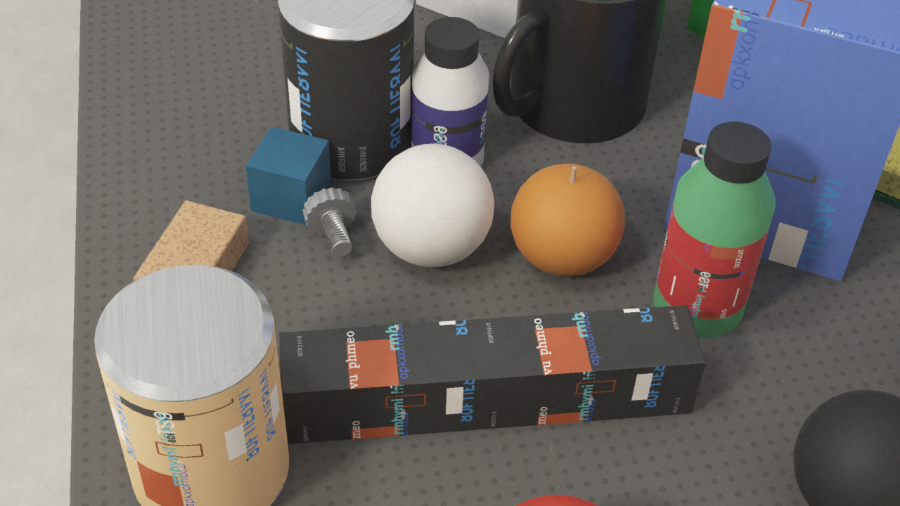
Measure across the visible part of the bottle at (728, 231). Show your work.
True size ≈ 4.7 cm
Opposite edges: (671, 215), (764, 242)
Apparent size = sqrt((764 - 671)^2 + (242 - 215)^2) = 97 px
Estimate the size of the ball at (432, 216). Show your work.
True size ≈ 6.5 cm
Opposite edges: (432, 144), (432, 266)
Apparent size = 266 - 144 = 122 px
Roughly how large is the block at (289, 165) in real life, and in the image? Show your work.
True size ≈ 4.9 cm
Opposite edges: (277, 217), (298, 133)
Apparent size = sqrt((298 - 277)^2 + (217 - 133)^2) = 87 px
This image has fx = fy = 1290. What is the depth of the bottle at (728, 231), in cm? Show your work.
Depth = focal length * true size / apparent size = 1290 * 4.7 / 97 = 62.5 cm
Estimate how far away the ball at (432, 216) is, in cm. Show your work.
Depth = focal length * true size / apparent size = 1290 * 6.5 / 122 = 68.7 cm
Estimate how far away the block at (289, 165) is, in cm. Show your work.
Depth = focal length * true size / apparent size = 1290 * 4.9 / 87 = 72.7 cm
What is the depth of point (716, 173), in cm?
61.3
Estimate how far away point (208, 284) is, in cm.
55.0
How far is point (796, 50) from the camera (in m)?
0.621
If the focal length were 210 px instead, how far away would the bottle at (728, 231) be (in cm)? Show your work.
Depth = focal length * true size / apparent size = 210 * 4.7 / 97 = 10.2 cm
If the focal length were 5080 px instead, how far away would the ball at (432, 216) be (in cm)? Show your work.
Depth = focal length * true size / apparent size = 5080 * 6.5 / 122 = 270.7 cm
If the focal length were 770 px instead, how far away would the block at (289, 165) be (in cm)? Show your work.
Depth = focal length * true size / apparent size = 770 * 4.9 / 87 = 43.4 cm
